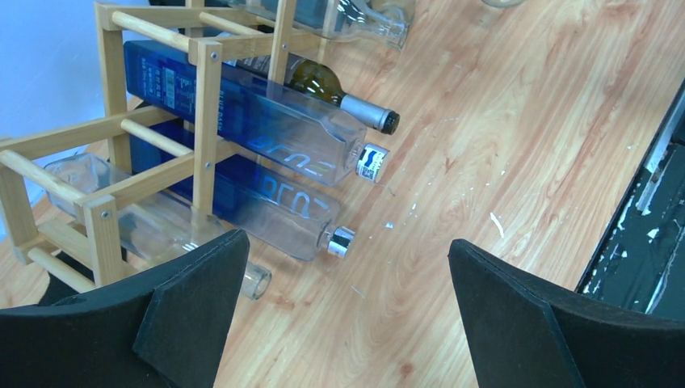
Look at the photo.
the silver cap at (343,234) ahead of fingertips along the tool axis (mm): 129
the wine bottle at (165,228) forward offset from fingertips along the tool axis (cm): 9.4
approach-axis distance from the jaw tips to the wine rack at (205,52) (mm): 185
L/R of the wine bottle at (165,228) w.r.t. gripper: left
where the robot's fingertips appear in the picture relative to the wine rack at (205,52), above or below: below
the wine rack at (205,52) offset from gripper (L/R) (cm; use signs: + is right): -11.8
